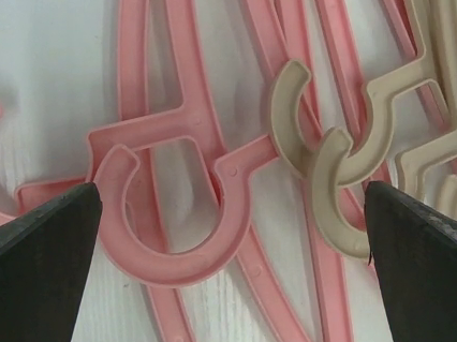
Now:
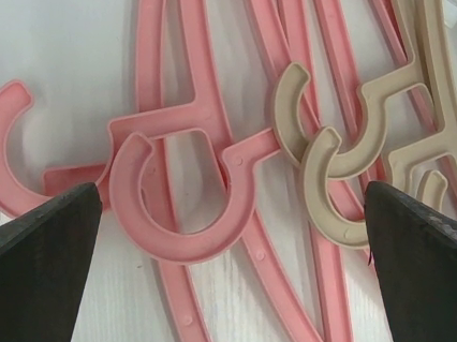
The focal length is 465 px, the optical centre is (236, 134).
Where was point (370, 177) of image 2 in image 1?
[373, 179]
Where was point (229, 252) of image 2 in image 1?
[222, 270]
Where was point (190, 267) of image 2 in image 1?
[180, 289]
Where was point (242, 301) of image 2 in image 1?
[238, 319]
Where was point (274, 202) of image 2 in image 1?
[271, 211]
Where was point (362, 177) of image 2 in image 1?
[365, 181]
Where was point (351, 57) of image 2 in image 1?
[354, 52]
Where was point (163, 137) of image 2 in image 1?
[149, 147]
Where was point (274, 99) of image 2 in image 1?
[269, 102]
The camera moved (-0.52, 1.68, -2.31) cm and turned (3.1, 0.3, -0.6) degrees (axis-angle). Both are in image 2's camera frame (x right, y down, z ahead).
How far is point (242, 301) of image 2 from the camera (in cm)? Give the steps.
Match in image 1: (238, 319)
Lens distortion: small
With the camera's turn undone = (238, 319) rotated by (-3.1, -0.3, 0.6) degrees = (233, 349)
Parallax in y = 349 - 301 = 48 px
Pixels from centre = 349 - 134 = 215 px
Depth = (focal length · move down - pixels from centre · move ahead) / parallax = (465 · 1.68 - 215 · (-2.31)) / 48 = (781.2 - (-496.65)) / 48 = 1277.85 / 48 = 26.6 cm
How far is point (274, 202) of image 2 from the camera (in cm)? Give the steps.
Match in image 1: (271, 211)
Lens distortion: small
With the camera's turn undone = (271, 211) rotated by (-3.1, -0.3, 0.6) degrees = (268, 237)
Parallax in y = 237 - 202 = 35 px
Pixels from centre = 237 - 134 = 103 px
Depth = (focal length · move down - pixels from centre · move ahead) / parallax = (465 · 1.68 - 103 · (-2.31)) / 35 = (781.2 - (-237.93)) / 35 = 1019.13 / 35 = 29.1 cm
